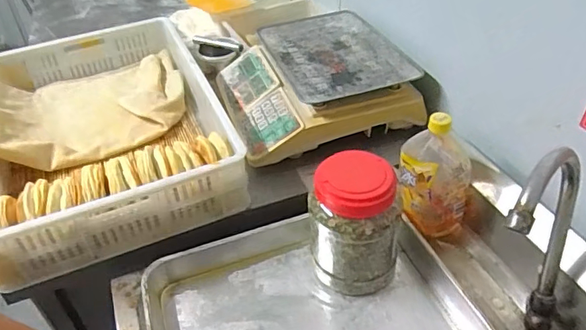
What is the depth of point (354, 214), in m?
0.612
